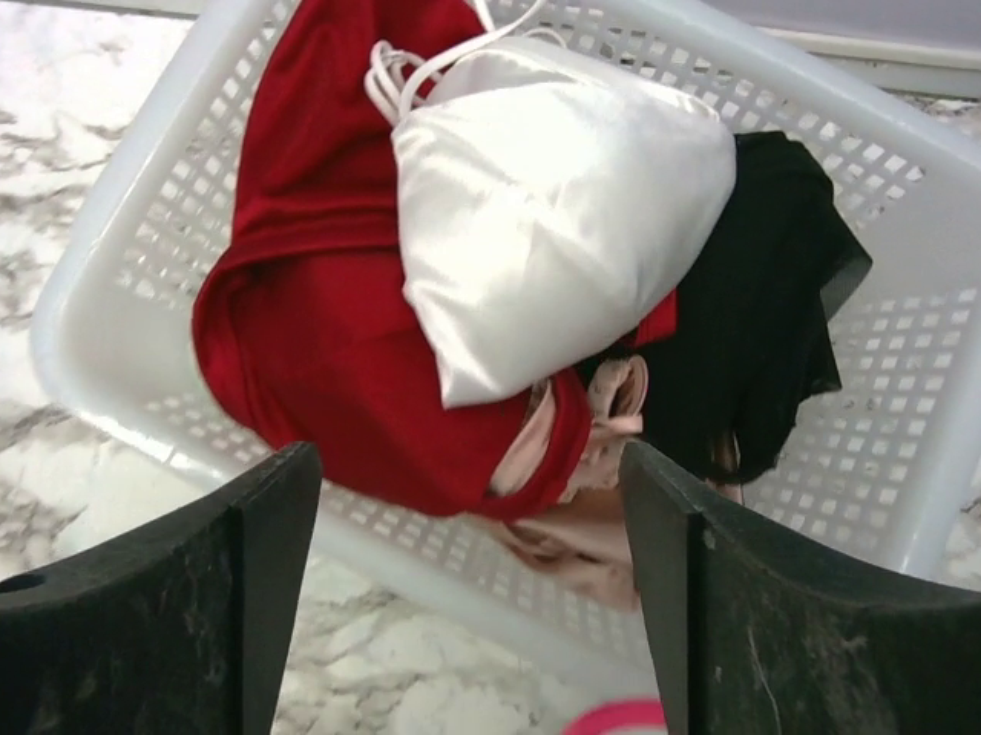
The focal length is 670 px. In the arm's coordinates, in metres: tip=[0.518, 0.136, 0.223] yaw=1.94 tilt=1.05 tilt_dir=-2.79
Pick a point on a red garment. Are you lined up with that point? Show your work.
Red garment: pixel (319, 351)
Where the gripper would land if lowered vertically: (470, 466)
Gap right in the image ≈ -0.053 m
Gap up in the image ≈ 0.041 m
Image right, in the arm's axes = (cos(yaw), sin(yaw)) = (cos(1.94), sin(1.94)) = (-0.361, 0.933)
Image up, in the arm's axes = (-sin(yaw), cos(yaw)) = (-0.933, -0.361)
Move = gap right · image right + gap up · image up = -0.053 · (-0.361, 0.933) + 0.041 · (-0.933, -0.361) = (-0.019, -0.064) m
Goal = tip + move = (0.518, 0.136) + (-0.019, -0.064) = (0.499, 0.072) m
Distance to move = √((-0.019)² + (-0.064)²) = 0.067 m
Lined up (within 0.02 m)? 0.067 ≥ 0.02, so no
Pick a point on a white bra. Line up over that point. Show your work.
White bra: pixel (547, 199)
Where the gripper would land if lowered vertically: (470, 466)
Gap right in the image ≈ 0.027 m
Gap up in the image ≈ 0.085 m
Image right, in the arm's axes = (cos(yaw), sin(yaw)) = (cos(1.94), sin(1.94)) = (-0.361, 0.933)
Image up, in the arm's axes = (-sin(yaw), cos(yaw)) = (-0.933, -0.361)
Move = gap right · image right + gap up · image up = 0.027 · (-0.361, 0.933) + 0.085 · (-0.933, -0.361) = (-0.089, -0.005) m
Goal = tip + move = (0.518, 0.136) + (-0.089, -0.005) = (0.429, 0.131) m
Distance to move = √((-0.089)² + (-0.005)²) = 0.089 m
Already lined up (within 0.02 m)? 0.089 ≥ 0.02, so no
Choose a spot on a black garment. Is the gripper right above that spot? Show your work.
Black garment: pixel (762, 307)
Where the gripper would land if lowered vertically: (470, 466)
Gap right in the image ≈ 0.111 m
Gap up in the image ≈ 0.058 m
Image right, in the arm's axes = (cos(yaw), sin(yaw)) = (cos(1.94), sin(1.94)) = (-0.361, 0.933)
Image up, in the arm's axes = (-sin(yaw), cos(yaw)) = (-0.933, -0.361)
Move = gap right · image right + gap up · image up = 0.111 · (-0.361, 0.933) + 0.058 · (-0.933, -0.361) = (-0.094, 0.083) m
Goal = tip + move = (0.518, 0.136) + (-0.094, 0.083) = (0.424, 0.219) m
Distance to move = √((-0.094)² + 0.083²) = 0.125 m
Lined up (within 0.02 m)? 0.125 ≥ 0.02, so no
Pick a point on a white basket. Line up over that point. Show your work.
White basket: pixel (961, 199)
Where the gripper would land if lowered vertically: (470, 466)
Gap right in the image ≈ 0.209 m
Gap up in the image ≈ 0.109 m
Image right, in the arm's axes = (cos(yaw), sin(yaw)) = (cos(1.94), sin(1.94)) = (-0.361, 0.933)
Image up, in the arm's axes = (-sin(yaw), cos(yaw)) = (-0.933, -0.361)
Move = gap right · image right + gap up · image up = 0.209 · (-0.361, 0.933) + 0.109 · (-0.933, -0.361) = (-0.177, 0.156) m
Goal = tip + move = (0.518, 0.136) + (-0.177, 0.156) = (0.341, 0.292) m
Distance to move = √((-0.177)² + 0.156²) = 0.236 m
Already lined up (within 0.02 m)? 0.236 ≥ 0.02, so no
